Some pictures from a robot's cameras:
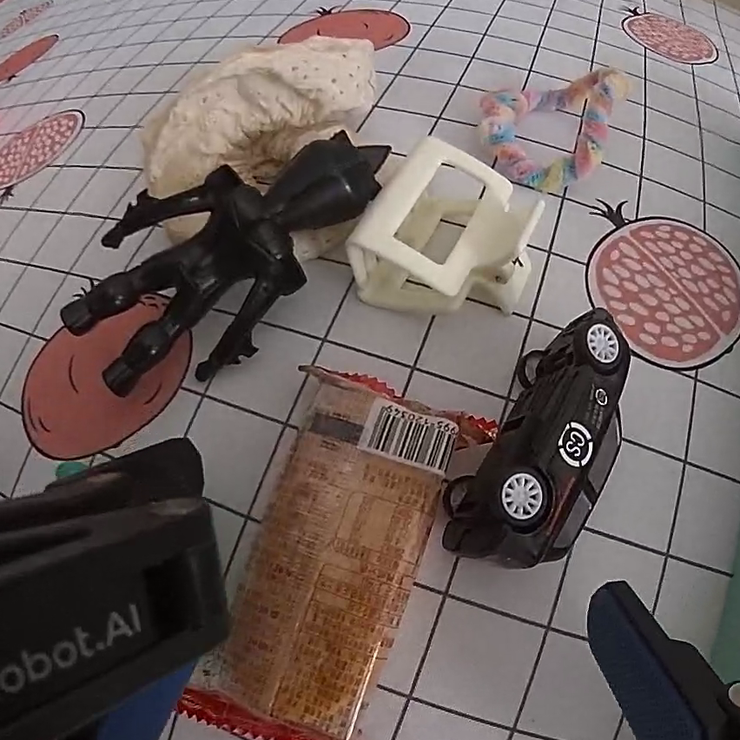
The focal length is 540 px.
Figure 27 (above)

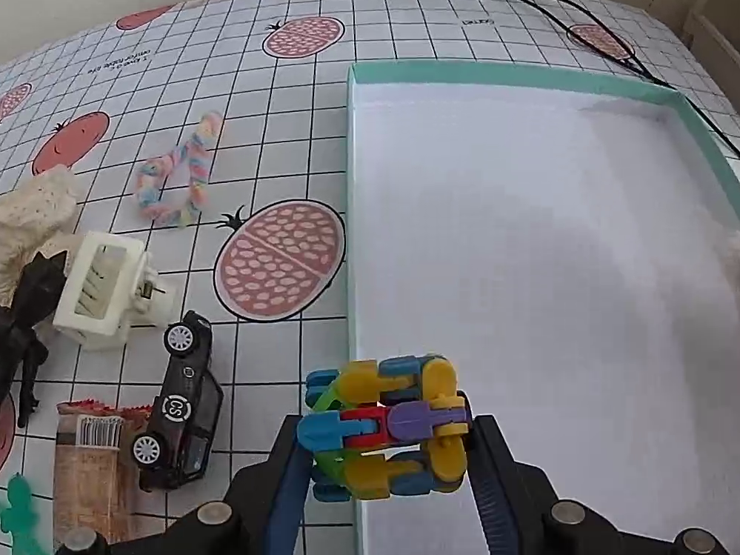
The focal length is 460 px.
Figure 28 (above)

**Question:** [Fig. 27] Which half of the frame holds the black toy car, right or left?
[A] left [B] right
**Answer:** B

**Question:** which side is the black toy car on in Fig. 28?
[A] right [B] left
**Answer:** B

